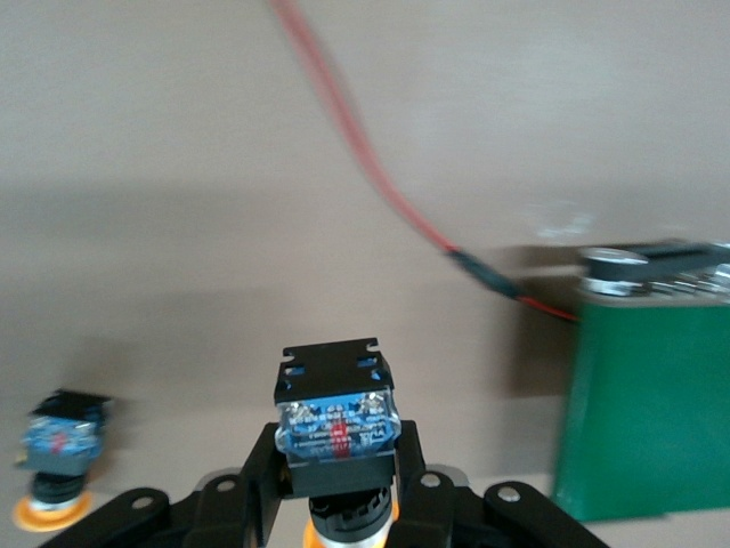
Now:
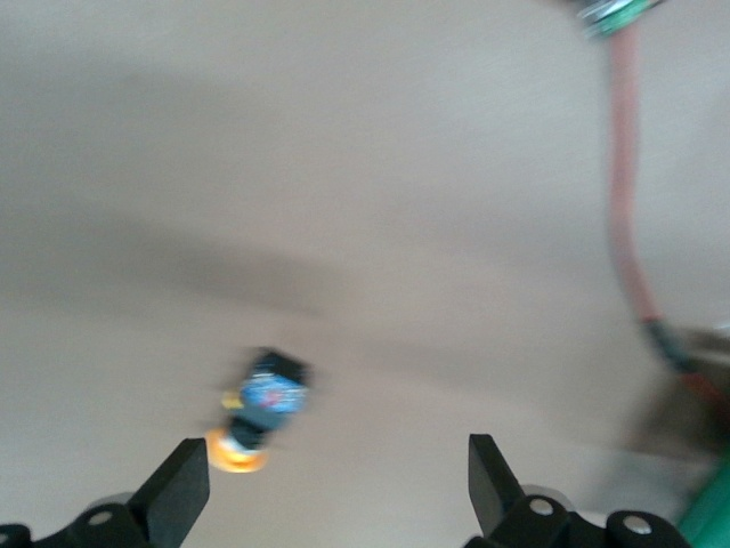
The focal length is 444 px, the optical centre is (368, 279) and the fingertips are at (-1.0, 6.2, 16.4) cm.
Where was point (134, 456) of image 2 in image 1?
out of view
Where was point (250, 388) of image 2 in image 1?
[31, 436]
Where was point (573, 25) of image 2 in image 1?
out of view
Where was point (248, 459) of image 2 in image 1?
[62, 513]
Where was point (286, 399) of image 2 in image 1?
[75, 437]
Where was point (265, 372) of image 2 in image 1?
[38, 417]
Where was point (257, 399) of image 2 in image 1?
[43, 445]
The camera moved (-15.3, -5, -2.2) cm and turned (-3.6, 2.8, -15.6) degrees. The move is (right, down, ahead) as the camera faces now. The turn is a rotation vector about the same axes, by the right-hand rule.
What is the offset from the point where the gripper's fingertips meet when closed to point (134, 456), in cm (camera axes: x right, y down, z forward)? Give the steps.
In image 1: out of view, so can't triangulate
Depth by eye ~ 32.2 cm
Right of the camera ~ -17.2 cm
Down from the camera ~ 13.0 cm
From the fingertips = (right, down, depth) - fingertips = (-17.2, 13.0, 32.2) - (-1.0, 6.2, 16.4) = (-16.2, 6.8, 15.8) cm
Between the fingers? no
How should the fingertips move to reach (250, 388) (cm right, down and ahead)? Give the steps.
In image 1: (31, 436)
Lens distortion: small
Corrected for the turn = (31, 436) rotated by (3.6, -2.8, 15.6) degrees = (-27, 310)
Shift in x = -27 - 250 = -277 px
Pixels from centre = -27 - 368 = -395 px
Depth = (focal length * move right - pixels from centre * move ahead) / shift = (444 * (-15.3) - (-395) * (-2.2)) / (-277) = (-6793.2 - 869) / (-277) = -7662.2 / (-277) = 27.7 cm
Right of the camera = (x - centre x) * depth / focal length = (250 - 368) * 27.7 / 444 = -7.4 cm
Down from the camera = (y - centre y) * depth / focal length = (388 - 279) * 27.7 / 444 = 6.8 cm
From the fingertips = (right, down, depth) - fingertips = (-7.4, 6.8, 27.7) - (-1.0, 6.2, 16.4) = (-6.4, 0.6, 11.3) cm
Between the fingers? no
